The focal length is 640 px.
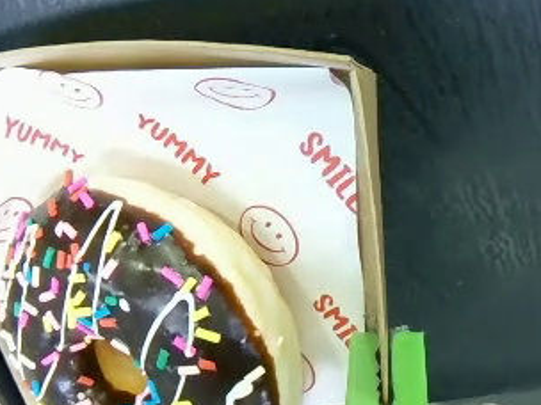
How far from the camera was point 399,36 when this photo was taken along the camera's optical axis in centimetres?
16.8

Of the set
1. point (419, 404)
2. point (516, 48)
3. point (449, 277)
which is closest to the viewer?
point (419, 404)

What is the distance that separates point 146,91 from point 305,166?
0.134 feet

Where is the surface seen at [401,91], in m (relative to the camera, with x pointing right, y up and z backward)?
(0.036, 0.031, -0.175)

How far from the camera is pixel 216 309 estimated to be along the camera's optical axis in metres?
0.15

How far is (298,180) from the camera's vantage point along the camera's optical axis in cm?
14.8

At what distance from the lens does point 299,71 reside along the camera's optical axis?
0.14 m

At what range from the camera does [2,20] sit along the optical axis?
0.18 m

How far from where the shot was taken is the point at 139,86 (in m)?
0.15

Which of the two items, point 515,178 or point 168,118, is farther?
point 515,178

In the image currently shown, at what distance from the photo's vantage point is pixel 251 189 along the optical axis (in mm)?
151

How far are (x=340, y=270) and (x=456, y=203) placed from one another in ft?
0.18

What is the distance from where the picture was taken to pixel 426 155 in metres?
0.18

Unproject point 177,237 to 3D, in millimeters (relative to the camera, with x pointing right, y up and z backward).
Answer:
(-21, -8, -146)

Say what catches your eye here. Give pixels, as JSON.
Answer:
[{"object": "sprinkled donut", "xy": [143, 308]}]

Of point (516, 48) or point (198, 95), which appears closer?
point (198, 95)

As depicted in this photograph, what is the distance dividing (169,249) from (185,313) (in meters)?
0.01
